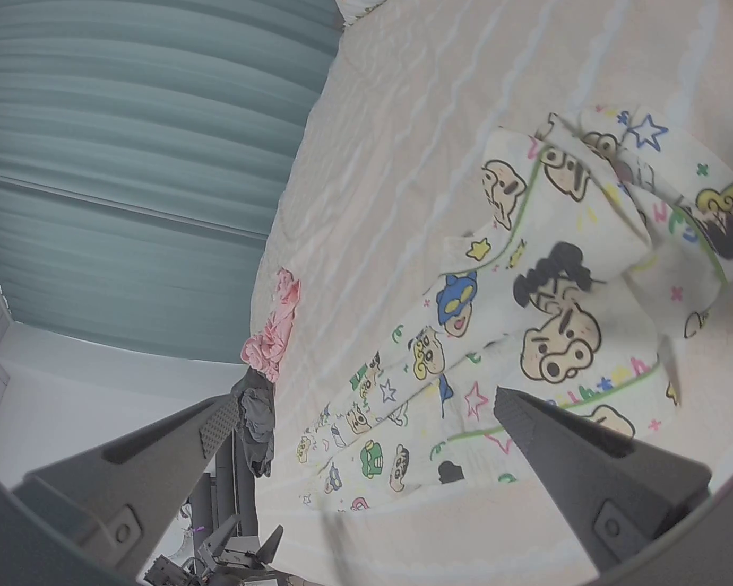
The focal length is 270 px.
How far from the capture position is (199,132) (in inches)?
46.01

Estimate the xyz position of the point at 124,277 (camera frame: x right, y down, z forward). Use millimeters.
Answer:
(-1796, -66, 1619)

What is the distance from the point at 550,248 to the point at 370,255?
28.6cm

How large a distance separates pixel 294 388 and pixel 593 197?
0.669 m

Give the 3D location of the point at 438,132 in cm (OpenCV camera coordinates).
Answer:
(8.7, -18.8, 28.7)

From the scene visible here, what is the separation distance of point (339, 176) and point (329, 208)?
7.5 centimetres

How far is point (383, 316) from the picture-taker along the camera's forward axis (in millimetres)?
350

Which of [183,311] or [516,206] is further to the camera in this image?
[183,311]

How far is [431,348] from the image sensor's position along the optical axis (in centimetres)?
22.2

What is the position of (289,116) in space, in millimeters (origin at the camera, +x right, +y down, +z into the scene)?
(-416, -934, 1254)

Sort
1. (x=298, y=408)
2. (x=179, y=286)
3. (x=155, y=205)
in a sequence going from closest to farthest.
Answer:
(x=298, y=408) < (x=155, y=205) < (x=179, y=286)

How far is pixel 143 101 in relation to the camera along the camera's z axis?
3.092 ft

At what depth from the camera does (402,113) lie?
36.1 centimetres

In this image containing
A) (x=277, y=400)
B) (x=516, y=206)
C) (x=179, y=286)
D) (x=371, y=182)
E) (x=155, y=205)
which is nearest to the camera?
(x=516, y=206)

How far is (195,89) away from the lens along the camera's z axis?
3.301 ft

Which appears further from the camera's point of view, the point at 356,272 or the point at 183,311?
the point at 183,311

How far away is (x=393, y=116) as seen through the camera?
0.381 m

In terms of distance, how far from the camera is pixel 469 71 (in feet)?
0.794

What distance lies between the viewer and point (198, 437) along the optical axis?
0.219 feet

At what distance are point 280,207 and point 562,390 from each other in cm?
132.7

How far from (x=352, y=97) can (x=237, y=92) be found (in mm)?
953

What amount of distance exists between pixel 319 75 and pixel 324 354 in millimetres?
1399

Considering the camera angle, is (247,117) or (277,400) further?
(247,117)
